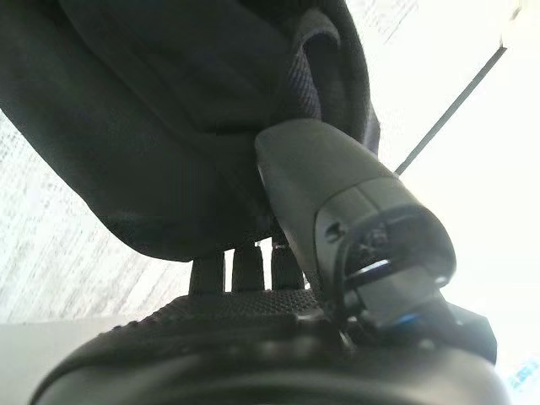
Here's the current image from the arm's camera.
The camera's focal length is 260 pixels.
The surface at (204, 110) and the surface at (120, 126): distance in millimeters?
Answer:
About 32 mm.
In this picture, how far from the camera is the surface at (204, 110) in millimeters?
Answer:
About 96 mm.
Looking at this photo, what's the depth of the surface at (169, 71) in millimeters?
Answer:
About 94 mm.
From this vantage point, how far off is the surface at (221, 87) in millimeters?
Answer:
About 96 mm.
